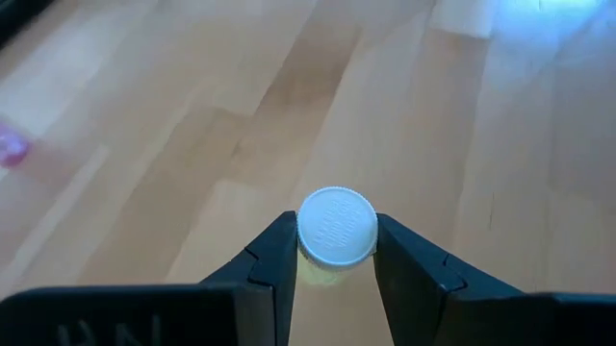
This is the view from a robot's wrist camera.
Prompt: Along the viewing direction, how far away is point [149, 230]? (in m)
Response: Somewhere near 0.184 m.

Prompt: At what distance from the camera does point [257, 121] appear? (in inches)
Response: About 8.4 in.

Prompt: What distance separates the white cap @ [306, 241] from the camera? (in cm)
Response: Estimated at 9.6 cm.

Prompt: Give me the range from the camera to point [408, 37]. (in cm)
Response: Around 24.0 cm.

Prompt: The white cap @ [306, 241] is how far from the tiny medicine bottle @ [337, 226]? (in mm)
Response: approx 11 mm

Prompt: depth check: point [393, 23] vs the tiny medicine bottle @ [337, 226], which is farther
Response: That would be point [393, 23].

